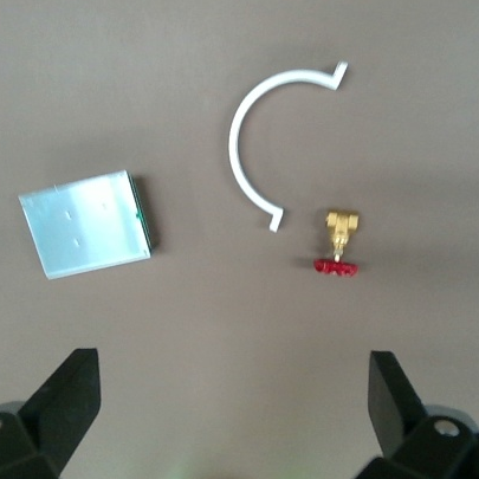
How far do I shift left or right to line up with the white curved plastic clip at (297, 76)?
Answer:
Right: 0.047 m
How far does the TCP still need to travel forward to reach the level of the white curved plastic clip at (297, 76)?
Answer:
0.344 m
As seen by the hand camera, should the hand move up or down to line up on the white curved plastic clip at (297, 76)?
Answer:
Up
